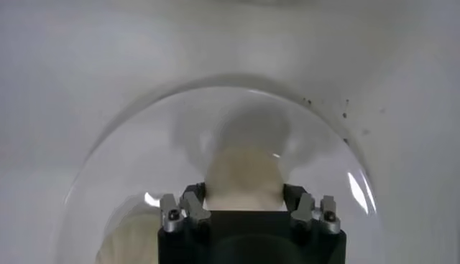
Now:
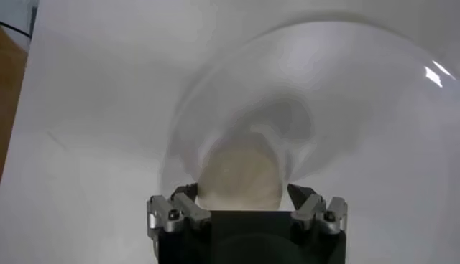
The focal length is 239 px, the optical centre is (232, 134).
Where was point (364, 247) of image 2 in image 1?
out of view
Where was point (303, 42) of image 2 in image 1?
[190, 107]
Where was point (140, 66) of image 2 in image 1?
[35, 143]
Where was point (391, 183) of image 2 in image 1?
hidden
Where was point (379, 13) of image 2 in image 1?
[261, 72]
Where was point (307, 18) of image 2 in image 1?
[197, 81]
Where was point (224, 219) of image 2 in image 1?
on the gripper
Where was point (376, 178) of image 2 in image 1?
hidden
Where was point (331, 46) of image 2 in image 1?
[217, 107]
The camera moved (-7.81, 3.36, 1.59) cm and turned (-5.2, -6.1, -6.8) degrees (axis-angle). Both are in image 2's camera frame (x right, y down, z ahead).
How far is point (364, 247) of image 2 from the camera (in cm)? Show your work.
Match in image 1: out of view, so can't triangulate
Depth ≈ 24.1 cm
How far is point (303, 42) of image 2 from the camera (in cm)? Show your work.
Match in image 1: (190, 107)
Lens distortion: small
With the camera's turn undone = (190, 107) rotated by (5.2, 6.1, 6.8) degrees = (220, 82)
Parallax in x = 220 - 303 = -83 px
Pixels from centre = 220 - 232 = -12 px
Depth = (focal length * move right - pixels from centre * move ahead) / parallax = (239 * (-7.81) - (-12) * 1.59) / (-83) = (-1866.59 - (-19.08)) / (-83) = -1847.51 / (-83) = 22.3 cm
